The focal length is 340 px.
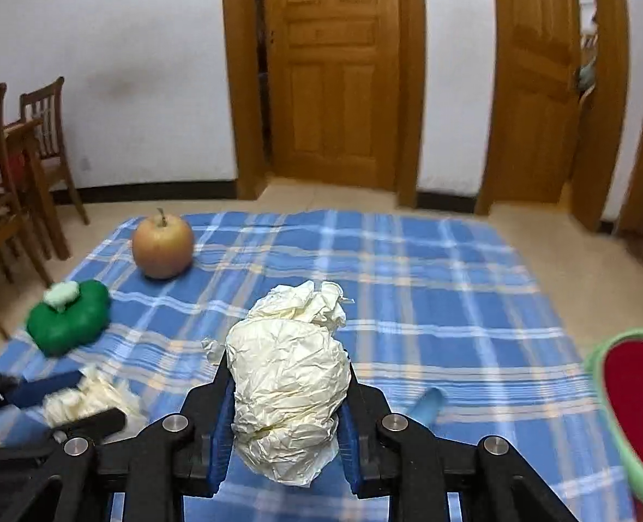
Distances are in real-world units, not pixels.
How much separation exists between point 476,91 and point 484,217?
70.4 cm

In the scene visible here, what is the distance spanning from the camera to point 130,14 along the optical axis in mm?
1269

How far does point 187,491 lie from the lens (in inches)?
2.43

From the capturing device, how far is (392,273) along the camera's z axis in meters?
0.34

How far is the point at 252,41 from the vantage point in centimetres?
153.3

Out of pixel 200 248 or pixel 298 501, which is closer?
pixel 298 501

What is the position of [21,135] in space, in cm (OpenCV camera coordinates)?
(-132.2, -58.9, 98.6)

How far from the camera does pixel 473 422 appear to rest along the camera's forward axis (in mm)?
199

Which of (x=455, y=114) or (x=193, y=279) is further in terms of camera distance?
(x=455, y=114)

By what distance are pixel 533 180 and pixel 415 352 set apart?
87.21 inches

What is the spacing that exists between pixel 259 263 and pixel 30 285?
5.131ft

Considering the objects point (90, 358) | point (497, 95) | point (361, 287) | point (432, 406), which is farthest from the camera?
point (497, 95)

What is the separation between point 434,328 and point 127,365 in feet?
0.85

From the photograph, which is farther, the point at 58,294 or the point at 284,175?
the point at 284,175

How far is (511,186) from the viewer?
190.7 cm

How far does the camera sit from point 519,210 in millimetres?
1874

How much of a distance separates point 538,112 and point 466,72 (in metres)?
0.72

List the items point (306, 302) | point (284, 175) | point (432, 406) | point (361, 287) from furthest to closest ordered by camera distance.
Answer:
point (284, 175) > point (361, 287) > point (432, 406) > point (306, 302)

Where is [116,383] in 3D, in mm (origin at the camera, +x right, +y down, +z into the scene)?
(-157, 96, 215)

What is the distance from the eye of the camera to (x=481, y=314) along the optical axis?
29.4 cm

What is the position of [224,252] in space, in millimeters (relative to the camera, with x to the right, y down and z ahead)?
(-109, -11, 373)

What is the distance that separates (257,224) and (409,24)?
4.817ft

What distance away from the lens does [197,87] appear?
5.028 feet
